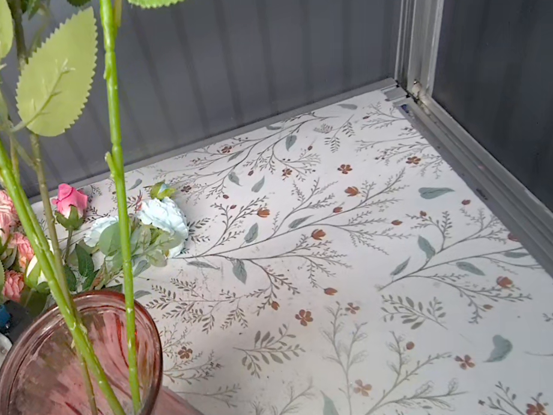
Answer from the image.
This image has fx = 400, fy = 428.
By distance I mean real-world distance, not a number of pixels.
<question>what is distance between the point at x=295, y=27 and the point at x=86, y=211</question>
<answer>401 mm</answer>
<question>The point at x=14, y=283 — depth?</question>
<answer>455 mm</answer>
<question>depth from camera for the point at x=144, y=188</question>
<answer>613 mm</answer>
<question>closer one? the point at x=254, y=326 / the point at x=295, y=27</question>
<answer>the point at x=254, y=326</answer>
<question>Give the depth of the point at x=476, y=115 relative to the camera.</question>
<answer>637 mm</answer>
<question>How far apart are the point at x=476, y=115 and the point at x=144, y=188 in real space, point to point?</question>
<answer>450 mm</answer>
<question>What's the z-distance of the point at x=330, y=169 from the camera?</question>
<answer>588 mm</answer>
